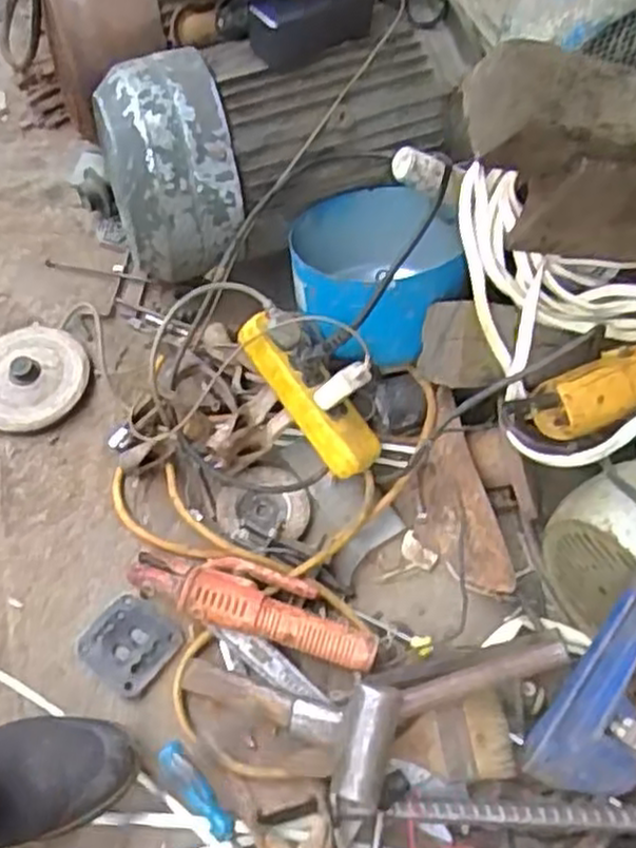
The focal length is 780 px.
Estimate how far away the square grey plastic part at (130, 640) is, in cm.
75.3
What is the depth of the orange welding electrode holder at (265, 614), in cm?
71.7
